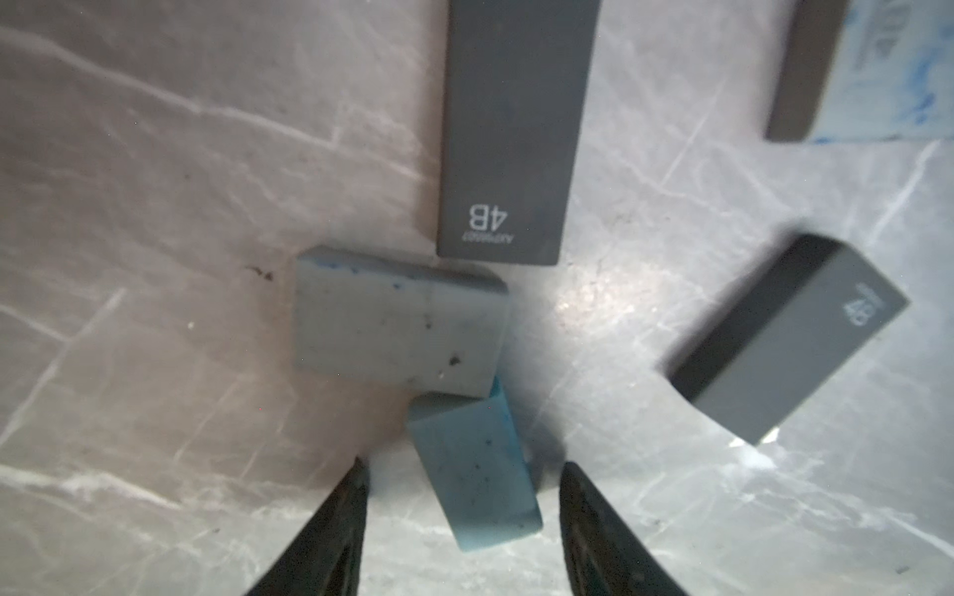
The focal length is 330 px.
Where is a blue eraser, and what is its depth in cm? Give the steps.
Position in the image: (475, 479)
Endpoints: (430, 480), (522, 449)
Apparent size = sqrt((522 - 430)**2 + (480 - 449)**2) = 97 px
True size ~ 2.5 cm
Depth = focal length * true size / apparent size = 330 * 2.5 / 97 = 8.5 cm
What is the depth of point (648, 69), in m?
0.065
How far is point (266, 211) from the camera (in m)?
0.071
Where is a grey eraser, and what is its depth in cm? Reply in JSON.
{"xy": [397, 324], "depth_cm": 7.0}
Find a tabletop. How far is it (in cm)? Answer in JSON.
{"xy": [155, 155], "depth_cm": 6.7}
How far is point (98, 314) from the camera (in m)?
0.077
